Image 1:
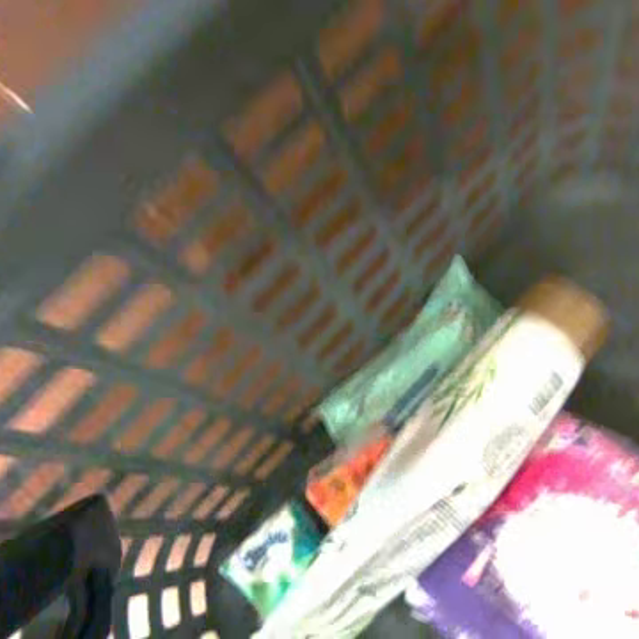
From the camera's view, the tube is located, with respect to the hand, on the right.
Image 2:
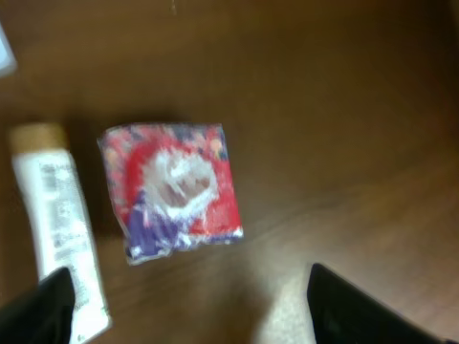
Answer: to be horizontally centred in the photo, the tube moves right.
